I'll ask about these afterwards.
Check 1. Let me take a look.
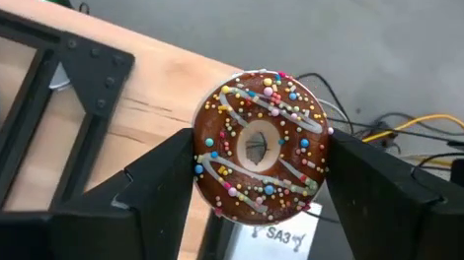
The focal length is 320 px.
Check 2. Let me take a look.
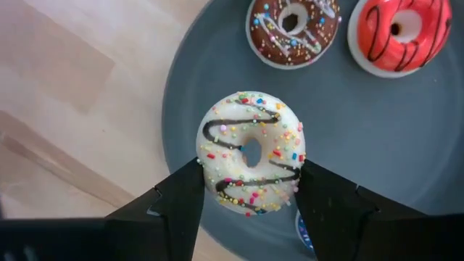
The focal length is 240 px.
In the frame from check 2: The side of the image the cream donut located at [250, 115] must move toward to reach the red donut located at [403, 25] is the right.
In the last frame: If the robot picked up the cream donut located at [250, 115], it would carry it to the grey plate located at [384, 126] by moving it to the right in the frame.
